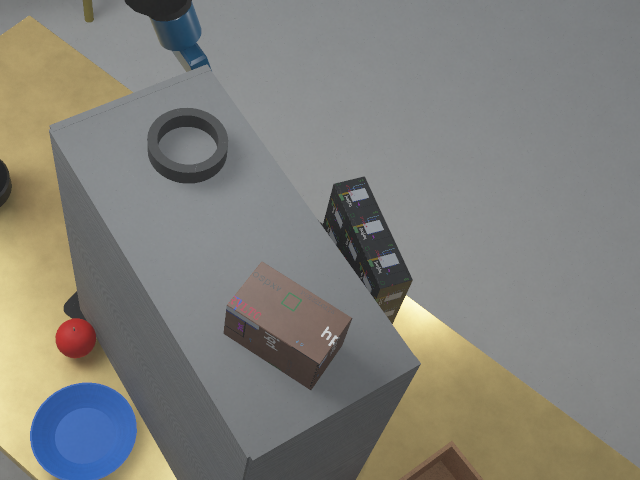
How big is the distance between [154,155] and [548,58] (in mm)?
2242

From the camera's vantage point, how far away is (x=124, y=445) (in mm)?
1516

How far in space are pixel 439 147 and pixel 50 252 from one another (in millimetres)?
1502

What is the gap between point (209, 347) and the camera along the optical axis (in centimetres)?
108.8

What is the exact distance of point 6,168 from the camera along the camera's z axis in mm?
1725

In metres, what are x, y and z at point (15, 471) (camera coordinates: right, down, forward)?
(-0.711, 0.541, 2.242)

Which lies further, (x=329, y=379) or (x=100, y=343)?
(x=100, y=343)

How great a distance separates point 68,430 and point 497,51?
82.48 inches

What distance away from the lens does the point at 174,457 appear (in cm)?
144.3

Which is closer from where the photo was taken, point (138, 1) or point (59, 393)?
point (138, 1)

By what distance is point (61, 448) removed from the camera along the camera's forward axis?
1.51 m

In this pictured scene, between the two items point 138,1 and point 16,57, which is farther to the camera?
point 16,57

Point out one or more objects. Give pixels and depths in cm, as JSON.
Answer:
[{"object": "plate", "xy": [83, 432], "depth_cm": 153.0}]

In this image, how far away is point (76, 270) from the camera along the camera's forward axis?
1496 millimetres

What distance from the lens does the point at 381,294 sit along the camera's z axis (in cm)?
142.6

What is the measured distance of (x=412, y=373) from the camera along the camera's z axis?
3.700 ft

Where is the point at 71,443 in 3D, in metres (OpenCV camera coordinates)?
(-0.393, 0.322, 1.518)

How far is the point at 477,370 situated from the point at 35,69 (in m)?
1.03
